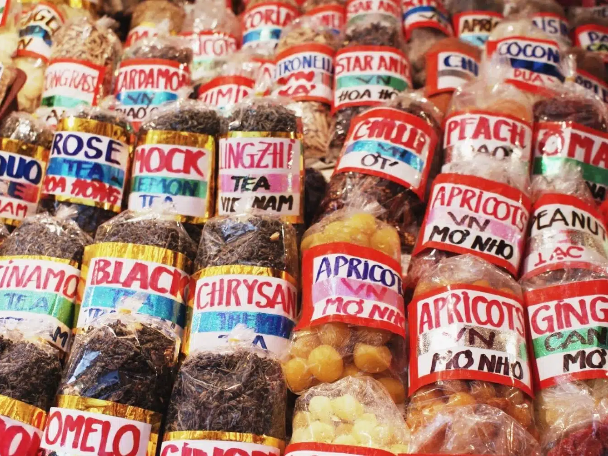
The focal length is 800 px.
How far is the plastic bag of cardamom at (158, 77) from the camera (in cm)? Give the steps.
Edges: (136, 41), (136, 130)
True size ≈ 9.3 cm
Apparent size = 130 − 41 = 89 px
Distance = focal length × true size ÷ apparent size = 800 × 9.3 ÷ 89 = 83.6 cm
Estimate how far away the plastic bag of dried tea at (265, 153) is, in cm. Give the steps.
Edges: (261, 97), (261, 212)
True size ≈ 10.0 cm
Apparent size = 212 − 97 = 115 px
Distance = focal length × true size ÷ apparent size = 800 × 10.0 ÷ 115 = 69.6 cm
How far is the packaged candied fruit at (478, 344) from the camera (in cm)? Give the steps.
Edges: (443, 259), (533, 432)
True size ≈ 13.8 cm
Apparent size = √((533 − 443)² + (432 − 259)²) = 195 px
Distance = focal length × true size ÷ apparent size = 800 × 13.8 ÷ 195 = 56.6 cm
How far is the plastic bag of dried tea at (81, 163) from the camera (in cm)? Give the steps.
Edges: (112, 109), (89, 234)
True size ≈ 11.5 cm
Apparent size = √((112 − 89)² + (234 − 109)²) = 127 px
Distance = focal length × true size ÷ apparent size = 800 × 11.5 ÷ 127 = 72.4 cm
